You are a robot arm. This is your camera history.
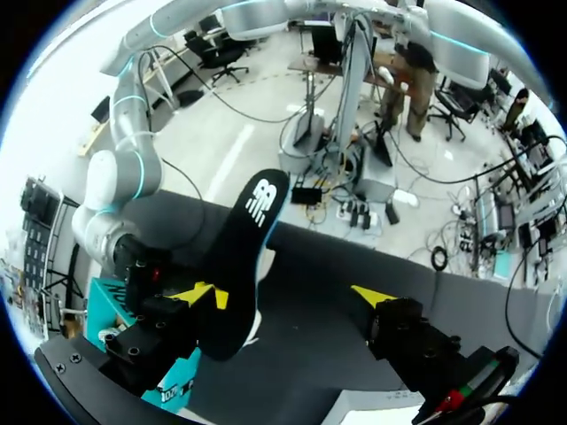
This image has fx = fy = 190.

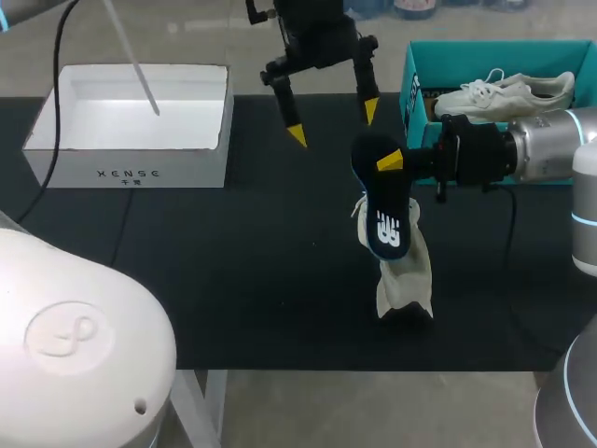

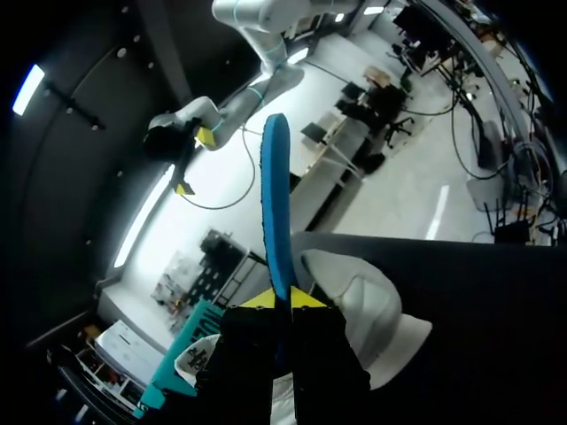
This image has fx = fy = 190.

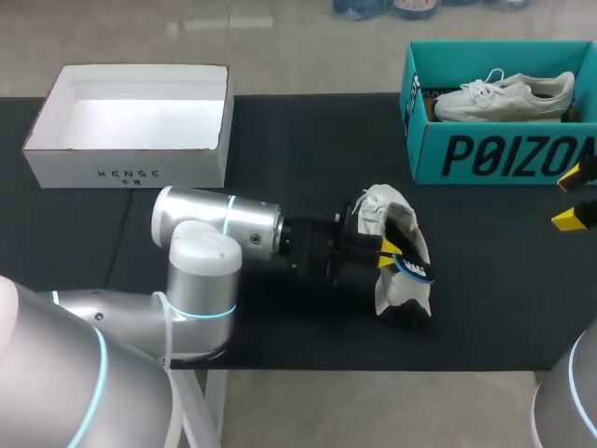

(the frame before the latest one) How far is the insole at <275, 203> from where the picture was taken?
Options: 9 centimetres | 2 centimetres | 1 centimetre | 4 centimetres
9 centimetres
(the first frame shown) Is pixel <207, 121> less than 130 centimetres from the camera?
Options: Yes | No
No
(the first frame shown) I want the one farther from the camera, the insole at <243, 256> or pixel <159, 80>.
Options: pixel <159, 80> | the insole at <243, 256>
pixel <159, 80>
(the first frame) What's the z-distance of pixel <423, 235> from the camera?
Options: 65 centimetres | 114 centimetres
114 centimetres
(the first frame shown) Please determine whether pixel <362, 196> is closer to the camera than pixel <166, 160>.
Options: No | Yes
Yes
